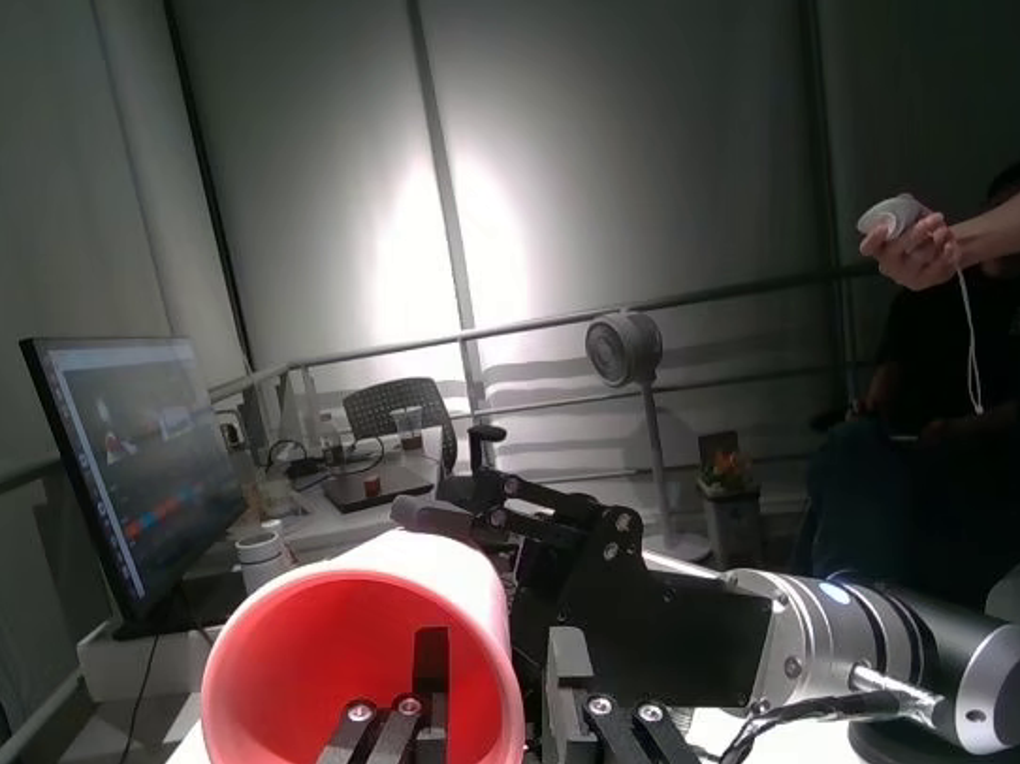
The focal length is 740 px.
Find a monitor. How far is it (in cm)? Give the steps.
Location: (128, 454)
Edge pixels: (102, 339), (189, 566)
Size in pixels = √((189 - 102)² + (566 - 339)²) = 243 px
True size ≈ 35.6 cm
Depth = focal length · true size / size in pixels = 740 · 35.6 / 243 = 108.4 cm
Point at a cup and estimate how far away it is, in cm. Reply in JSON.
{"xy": [337, 678], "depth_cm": 20.0}
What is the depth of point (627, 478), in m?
3.273
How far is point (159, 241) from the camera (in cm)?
247.8
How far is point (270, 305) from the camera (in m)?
3.387
